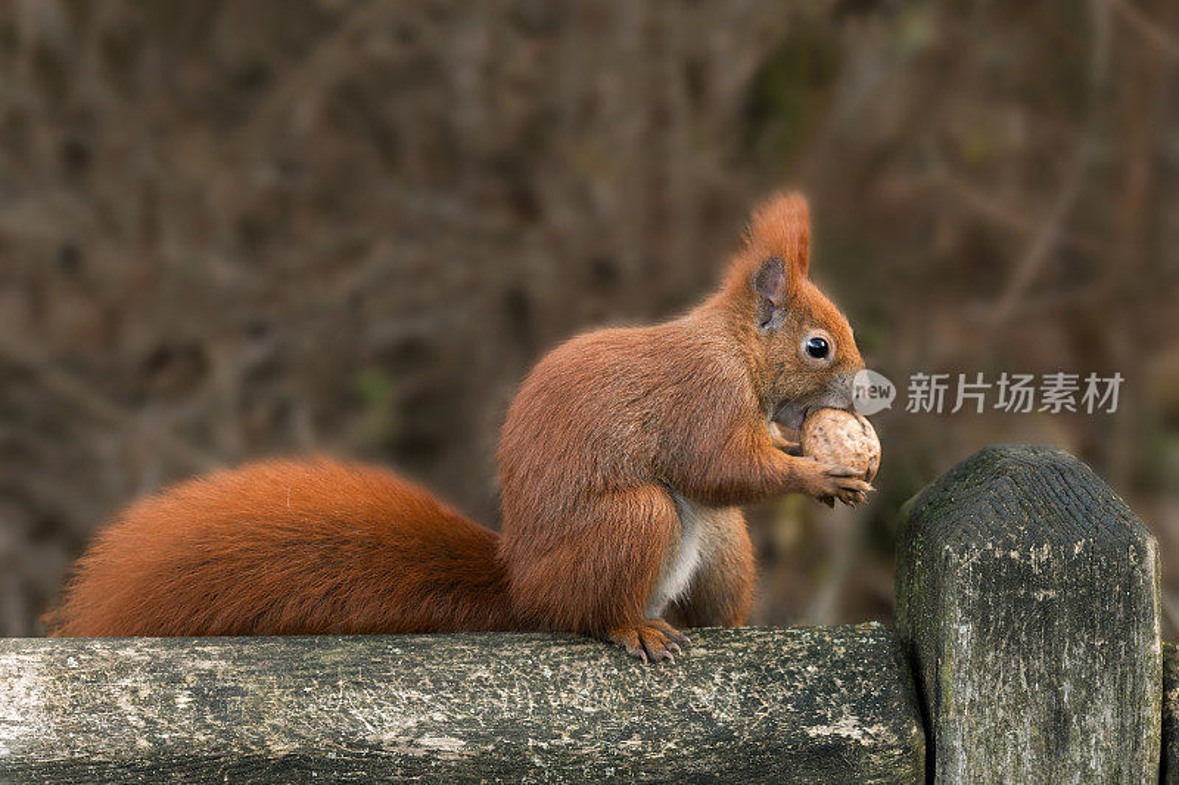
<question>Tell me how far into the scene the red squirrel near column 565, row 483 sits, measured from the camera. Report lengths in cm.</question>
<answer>Around 78.1 cm.</answer>
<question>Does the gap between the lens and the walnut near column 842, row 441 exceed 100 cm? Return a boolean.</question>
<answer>False</answer>
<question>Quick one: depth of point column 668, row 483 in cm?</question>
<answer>Around 78.7 cm.</answer>
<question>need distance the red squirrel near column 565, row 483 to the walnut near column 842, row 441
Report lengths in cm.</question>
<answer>Around 11.4 cm.</answer>
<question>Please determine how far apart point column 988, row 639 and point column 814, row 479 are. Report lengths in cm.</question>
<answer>Around 9.4 cm.</answer>
